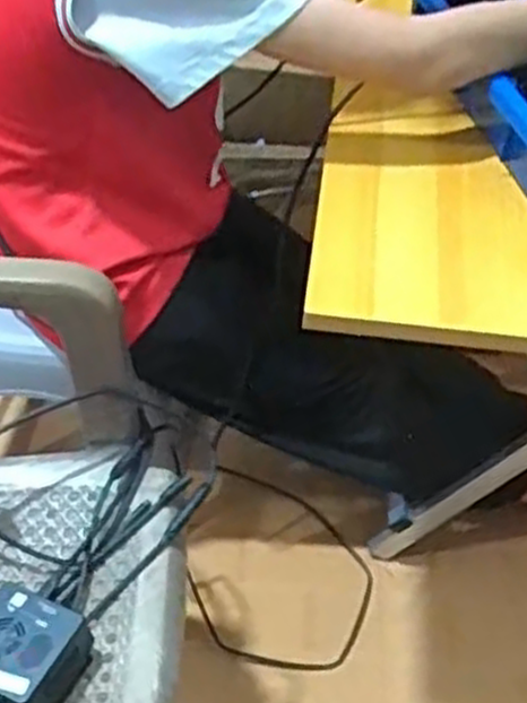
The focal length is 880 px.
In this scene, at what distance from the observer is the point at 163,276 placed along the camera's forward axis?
84.1 centimetres

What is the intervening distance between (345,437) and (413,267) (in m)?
0.353

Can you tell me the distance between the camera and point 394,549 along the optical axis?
41.21 inches

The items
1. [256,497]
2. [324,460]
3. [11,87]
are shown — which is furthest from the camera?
[256,497]

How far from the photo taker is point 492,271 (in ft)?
2.249

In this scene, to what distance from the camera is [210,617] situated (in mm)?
997

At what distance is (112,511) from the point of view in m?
0.703

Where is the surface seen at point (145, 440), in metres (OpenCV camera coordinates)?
(-0.102, 0.078, 0.748)

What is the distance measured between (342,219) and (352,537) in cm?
52.4

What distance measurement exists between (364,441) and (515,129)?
397mm

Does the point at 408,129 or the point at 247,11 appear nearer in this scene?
the point at 247,11

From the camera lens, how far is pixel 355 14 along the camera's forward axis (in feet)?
2.340

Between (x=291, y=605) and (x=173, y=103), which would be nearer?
(x=173, y=103)

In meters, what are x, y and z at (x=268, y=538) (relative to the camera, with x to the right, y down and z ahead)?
(0.006, 0.243, 1.115)

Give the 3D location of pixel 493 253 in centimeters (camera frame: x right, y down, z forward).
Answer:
(17.4, -7.2, 69.5)

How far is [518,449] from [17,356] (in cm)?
52.7

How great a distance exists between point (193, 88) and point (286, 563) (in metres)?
0.601

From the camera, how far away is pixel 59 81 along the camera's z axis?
0.748 metres

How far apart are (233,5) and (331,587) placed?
0.661m

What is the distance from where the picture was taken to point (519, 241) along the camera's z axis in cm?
69.9

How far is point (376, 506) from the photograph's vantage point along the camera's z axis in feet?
3.621

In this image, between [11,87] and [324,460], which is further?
[324,460]

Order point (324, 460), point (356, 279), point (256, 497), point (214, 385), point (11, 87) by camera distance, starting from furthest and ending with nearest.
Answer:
point (256, 497) > point (324, 460) > point (214, 385) > point (11, 87) > point (356, 279)
